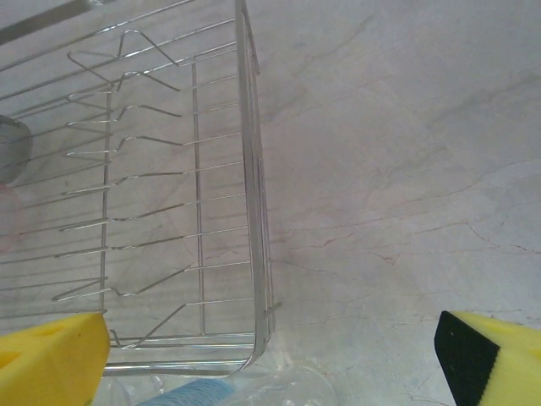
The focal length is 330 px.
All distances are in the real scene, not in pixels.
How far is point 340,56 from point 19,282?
0.44 m

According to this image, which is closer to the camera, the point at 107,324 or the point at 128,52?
the point at 107,324

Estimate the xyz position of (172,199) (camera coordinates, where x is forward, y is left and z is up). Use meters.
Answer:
(0.350, 0.100, 0.005)

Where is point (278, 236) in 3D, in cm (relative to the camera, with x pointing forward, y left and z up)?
(30.5, -1.1, -3.0)

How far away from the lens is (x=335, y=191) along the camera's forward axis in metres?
0.30

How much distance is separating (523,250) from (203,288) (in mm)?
266

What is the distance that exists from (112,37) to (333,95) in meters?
0.31

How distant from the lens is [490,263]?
0.25 m

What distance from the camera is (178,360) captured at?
1.017ft

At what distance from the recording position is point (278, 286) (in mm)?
295

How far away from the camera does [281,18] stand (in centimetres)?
35.4

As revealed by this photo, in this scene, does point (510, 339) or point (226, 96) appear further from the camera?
point (226, 96)

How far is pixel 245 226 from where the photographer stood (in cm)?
31.7

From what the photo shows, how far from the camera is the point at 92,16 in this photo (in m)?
0.45

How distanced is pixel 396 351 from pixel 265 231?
0.477 feet

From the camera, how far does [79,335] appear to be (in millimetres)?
81

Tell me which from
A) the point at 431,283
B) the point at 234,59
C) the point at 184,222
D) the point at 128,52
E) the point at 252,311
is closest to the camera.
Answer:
the point at 431,283
